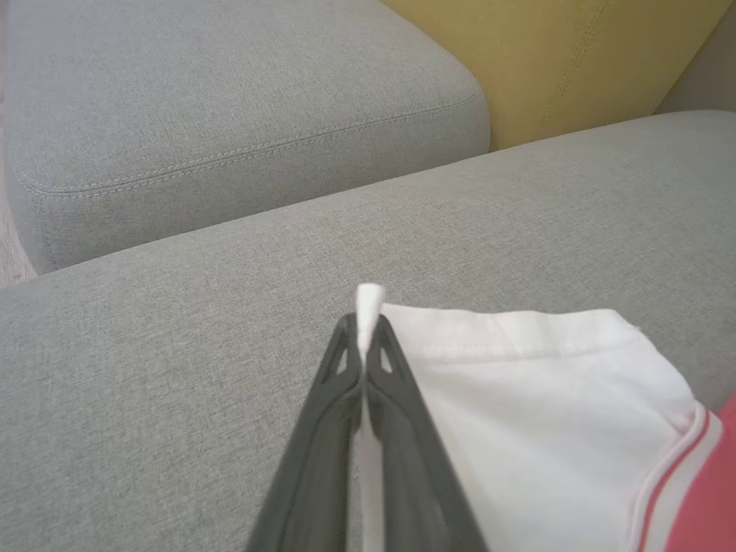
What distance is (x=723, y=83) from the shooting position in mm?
557

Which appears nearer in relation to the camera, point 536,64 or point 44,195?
point 44,195

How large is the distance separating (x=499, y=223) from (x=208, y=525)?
23.9 cm

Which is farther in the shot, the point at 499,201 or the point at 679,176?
the point at 679,176

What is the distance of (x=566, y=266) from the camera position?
0.238m

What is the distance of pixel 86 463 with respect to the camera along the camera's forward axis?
0.487 feet

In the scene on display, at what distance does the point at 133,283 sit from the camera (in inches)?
8.62

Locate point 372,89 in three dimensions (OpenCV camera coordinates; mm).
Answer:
(5, -207, 423)

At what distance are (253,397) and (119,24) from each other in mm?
499

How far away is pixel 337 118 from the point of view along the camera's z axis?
0.399m

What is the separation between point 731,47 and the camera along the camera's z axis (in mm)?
532

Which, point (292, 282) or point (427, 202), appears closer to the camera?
point (292, 282)

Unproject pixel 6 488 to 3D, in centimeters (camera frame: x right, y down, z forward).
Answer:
(-14.9, 8.7, 14.0)

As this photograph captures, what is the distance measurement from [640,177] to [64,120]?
51.4 centimetres

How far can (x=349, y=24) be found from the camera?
488 millimetres

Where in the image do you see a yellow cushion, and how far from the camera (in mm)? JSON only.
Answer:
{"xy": [560, 61], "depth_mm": 465}

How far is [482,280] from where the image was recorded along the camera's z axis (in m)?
0.226

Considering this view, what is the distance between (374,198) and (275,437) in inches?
7.37
